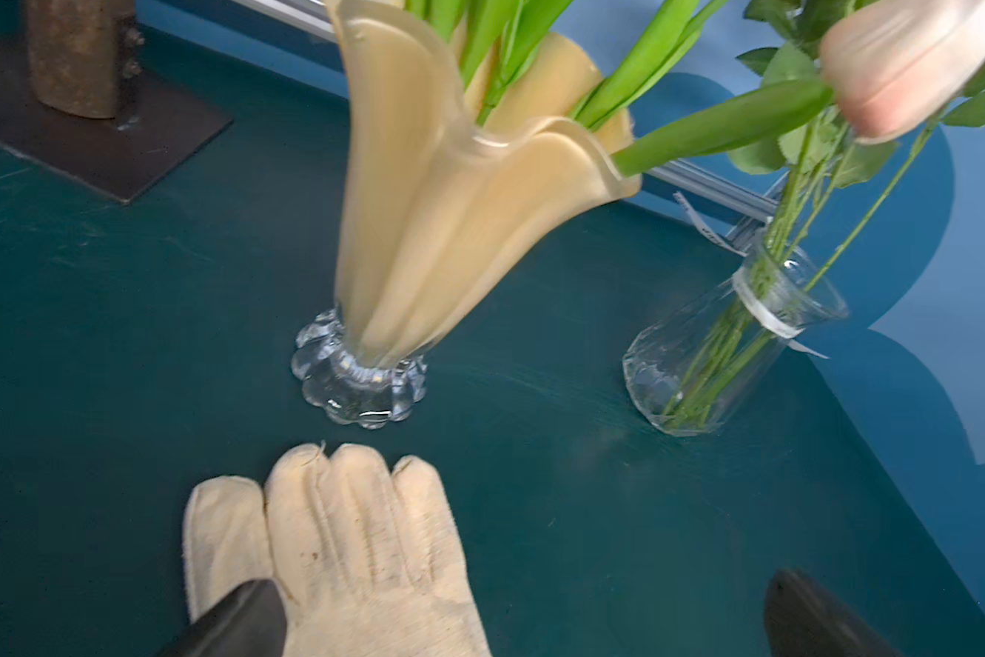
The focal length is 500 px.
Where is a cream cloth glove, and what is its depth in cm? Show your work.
Pixel: (351, 532)
Edges: (185, 575), (466, 575)
Span in the image = 466 - 185 = 281 px
True span ≈ 13.5 cm
Depth = focal length · true span / span in the image = 500 · 13.5 / 281 = 24.0 cm
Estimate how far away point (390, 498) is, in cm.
28.1
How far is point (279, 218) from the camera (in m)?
0.374
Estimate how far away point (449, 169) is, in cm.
19.1
